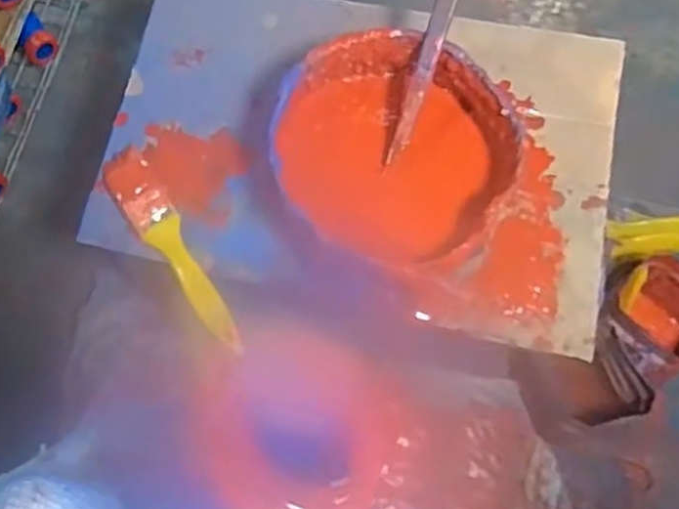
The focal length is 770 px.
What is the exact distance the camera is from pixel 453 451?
0.754 meters

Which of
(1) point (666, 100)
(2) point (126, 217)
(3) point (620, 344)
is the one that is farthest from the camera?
(1) point (666, 100)

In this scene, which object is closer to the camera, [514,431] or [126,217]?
[126,217]

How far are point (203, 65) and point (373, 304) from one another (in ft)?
0.773

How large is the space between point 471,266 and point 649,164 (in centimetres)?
44.3

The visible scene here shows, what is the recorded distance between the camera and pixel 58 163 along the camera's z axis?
2.872 feet

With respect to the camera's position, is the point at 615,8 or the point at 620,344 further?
the point at 615,8

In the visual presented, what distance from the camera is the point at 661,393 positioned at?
2.619ft

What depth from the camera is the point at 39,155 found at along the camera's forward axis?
87.5 centimetres

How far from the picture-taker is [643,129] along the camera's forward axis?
3.137ft

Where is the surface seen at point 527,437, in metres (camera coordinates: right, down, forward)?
(0.164, 0.161, 0.752)

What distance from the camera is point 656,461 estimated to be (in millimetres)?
781

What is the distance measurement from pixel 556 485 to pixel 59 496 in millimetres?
585

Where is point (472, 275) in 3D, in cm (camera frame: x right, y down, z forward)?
(9.2, 1.3, 57.7)

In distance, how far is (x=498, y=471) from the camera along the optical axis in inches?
29.41

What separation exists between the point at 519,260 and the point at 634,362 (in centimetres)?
22.9

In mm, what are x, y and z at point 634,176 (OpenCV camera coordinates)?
(324, -91, 916)

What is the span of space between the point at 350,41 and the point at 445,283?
185 mm

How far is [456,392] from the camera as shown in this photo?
77.0 cm

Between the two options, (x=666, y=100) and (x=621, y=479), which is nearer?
(x=621, y=479)

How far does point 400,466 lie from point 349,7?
415mm

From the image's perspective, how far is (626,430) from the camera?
78.5 centimetres

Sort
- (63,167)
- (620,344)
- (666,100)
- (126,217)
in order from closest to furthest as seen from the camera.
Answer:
(126,217), (620,344), (63,167), (666,100)
